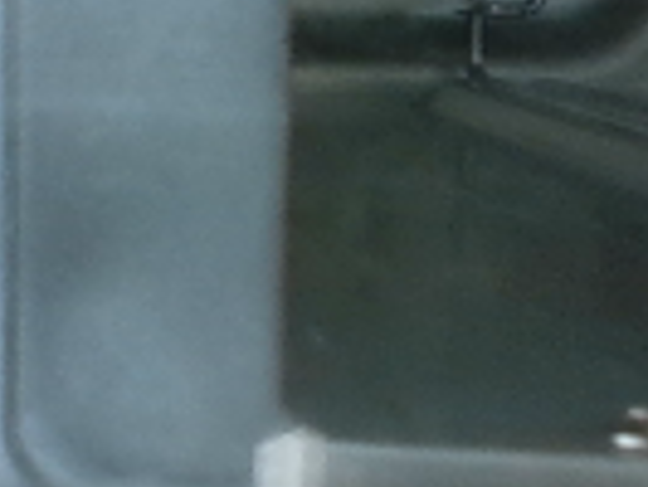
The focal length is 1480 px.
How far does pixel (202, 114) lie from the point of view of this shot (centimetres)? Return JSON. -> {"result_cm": 10}
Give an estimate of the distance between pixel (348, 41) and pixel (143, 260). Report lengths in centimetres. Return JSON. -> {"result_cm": 22}
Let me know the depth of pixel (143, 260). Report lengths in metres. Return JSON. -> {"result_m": 0.10}
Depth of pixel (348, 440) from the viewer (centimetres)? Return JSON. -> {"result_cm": 10}
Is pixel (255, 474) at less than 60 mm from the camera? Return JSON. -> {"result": false}
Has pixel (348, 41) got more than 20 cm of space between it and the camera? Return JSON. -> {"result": true}
